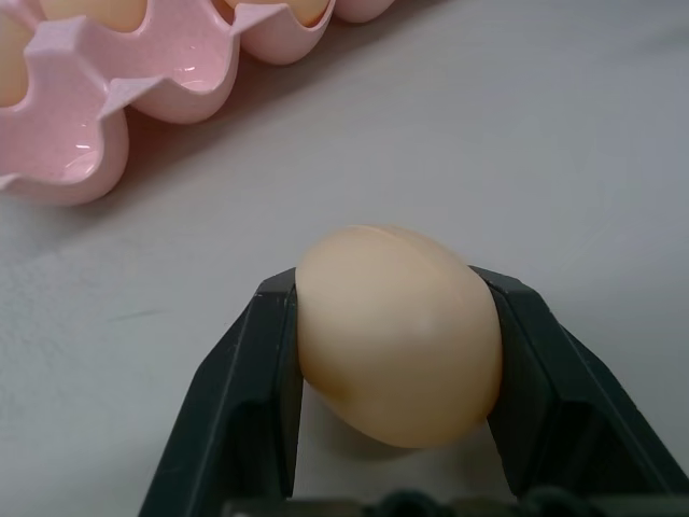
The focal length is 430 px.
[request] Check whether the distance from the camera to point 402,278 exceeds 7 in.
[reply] No.
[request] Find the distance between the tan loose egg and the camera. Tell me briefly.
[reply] It's about 2.7 in away.
